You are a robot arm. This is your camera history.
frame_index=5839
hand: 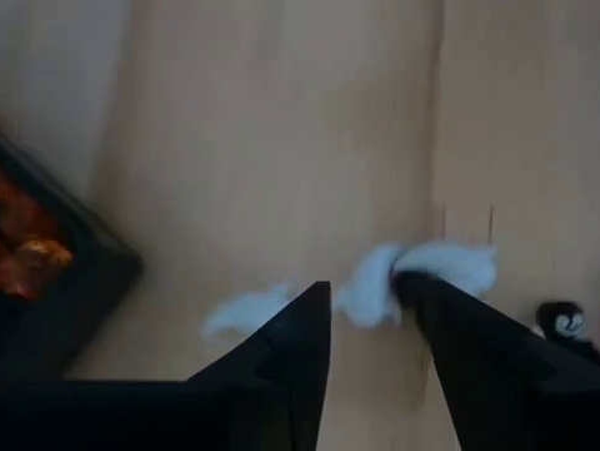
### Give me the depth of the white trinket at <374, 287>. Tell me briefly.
Maybe 13.6 centimetres.

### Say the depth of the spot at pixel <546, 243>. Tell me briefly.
13.4 centimetres from the camera.

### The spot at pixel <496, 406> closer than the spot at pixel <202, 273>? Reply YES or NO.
YES.

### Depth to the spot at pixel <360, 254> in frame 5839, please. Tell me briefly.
The camera is 14.8 centimetres from the spot at pixel <360, 254> in frame 5839.

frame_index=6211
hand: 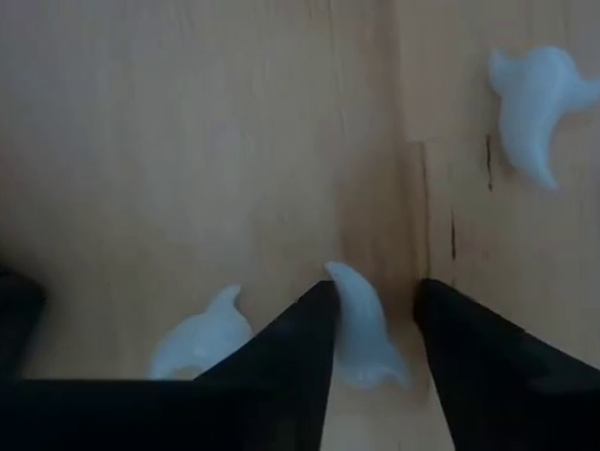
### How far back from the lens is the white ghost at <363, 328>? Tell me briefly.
9.2 centimetres or so.

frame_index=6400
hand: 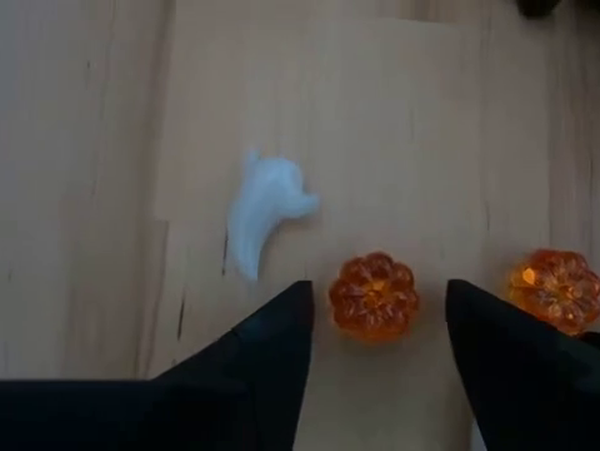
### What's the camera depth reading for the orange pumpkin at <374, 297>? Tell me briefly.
Maybe 9.8 centimetres.

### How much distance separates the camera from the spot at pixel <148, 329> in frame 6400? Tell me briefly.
10.8 centimetres, roughly.

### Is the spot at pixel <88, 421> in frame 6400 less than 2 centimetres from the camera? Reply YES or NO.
NO.

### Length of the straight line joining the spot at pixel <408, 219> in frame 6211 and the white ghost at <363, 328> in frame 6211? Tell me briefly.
Somewhere around 2.7 centimetres.

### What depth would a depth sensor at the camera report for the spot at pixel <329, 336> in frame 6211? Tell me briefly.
Approximately 9.0 centimetres.

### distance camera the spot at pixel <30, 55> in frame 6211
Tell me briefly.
Looks like 10.3 centimetres.

